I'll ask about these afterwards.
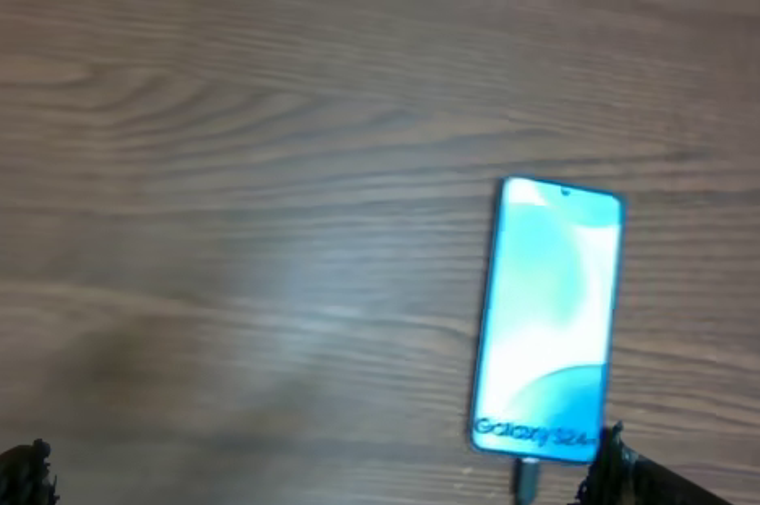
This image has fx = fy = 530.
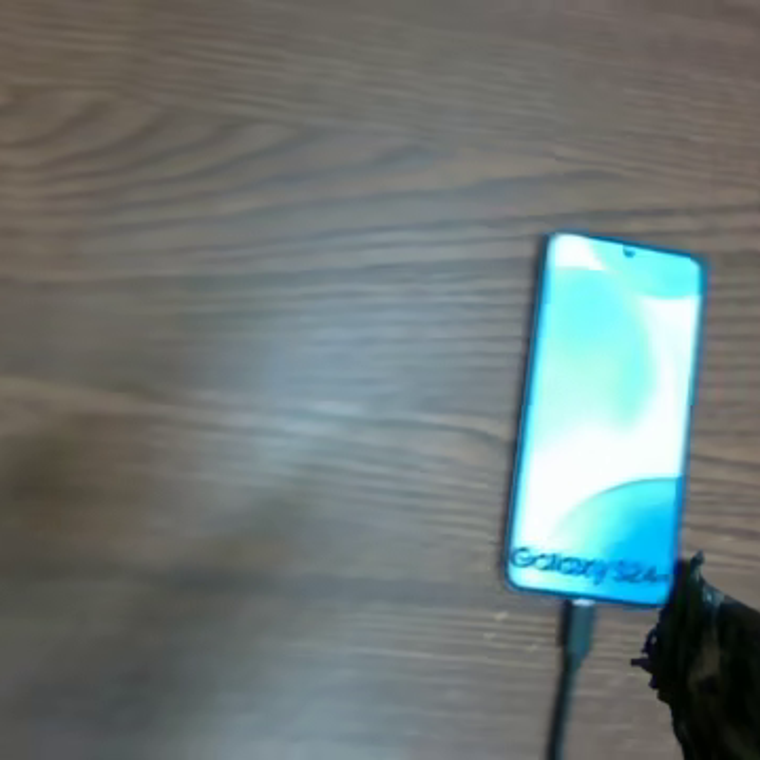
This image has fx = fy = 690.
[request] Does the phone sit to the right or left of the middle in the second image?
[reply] right
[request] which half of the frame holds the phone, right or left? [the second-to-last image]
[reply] right
